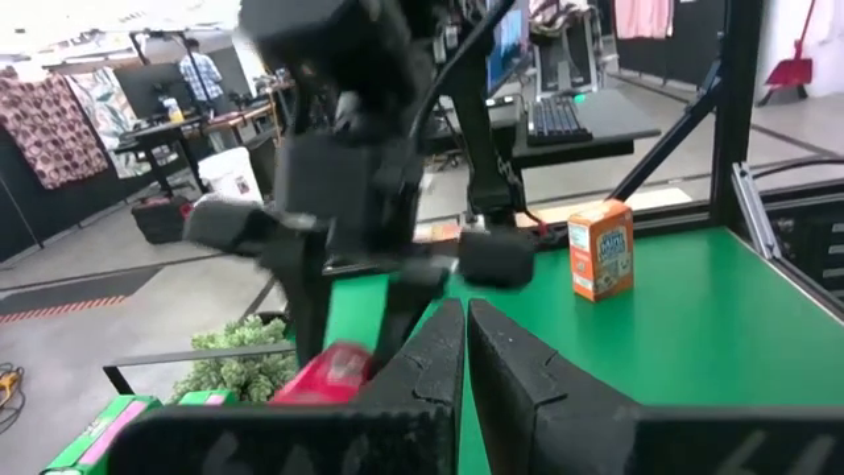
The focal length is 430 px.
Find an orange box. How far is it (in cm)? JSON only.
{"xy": [599, 224], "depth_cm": 54.8}
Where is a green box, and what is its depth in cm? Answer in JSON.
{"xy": [92, 449], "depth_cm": 30.4}
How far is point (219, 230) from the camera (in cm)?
22.3
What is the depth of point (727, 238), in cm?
65.9
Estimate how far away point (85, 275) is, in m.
3.68
